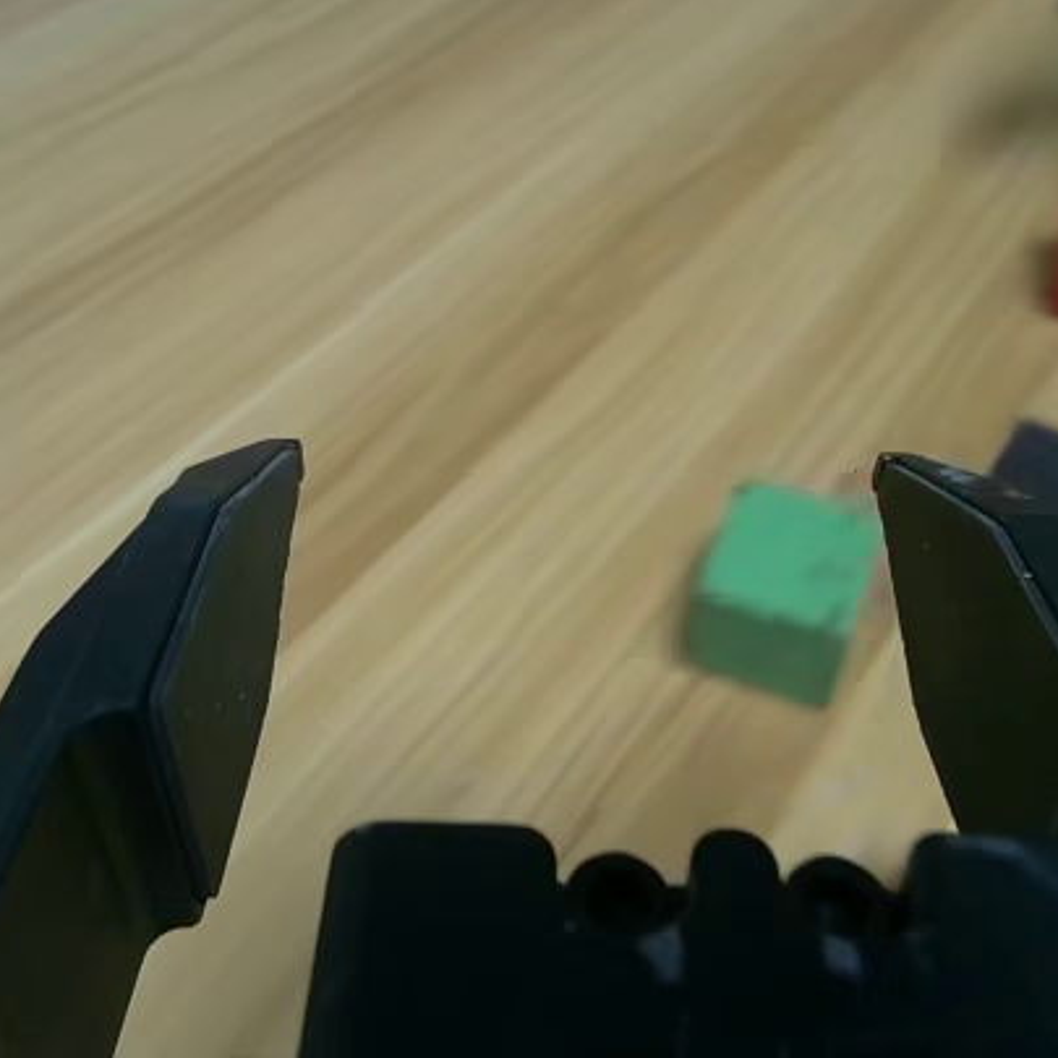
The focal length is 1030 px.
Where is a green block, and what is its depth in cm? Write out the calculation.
Pixel: (785, 589)
Opposite edges: (746, 686), (810, 493)
Size in the image = √((810 − 746)² + (686 − 493)²) = 203 px
Physical size ≈ 5.3 cm
Depth = focal length × physical size / size in the image = 1030 × 5.3 / 203 = 26.9 cm
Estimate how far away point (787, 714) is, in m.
0.272
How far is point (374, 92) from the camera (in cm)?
51.4
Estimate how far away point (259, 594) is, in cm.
10.3
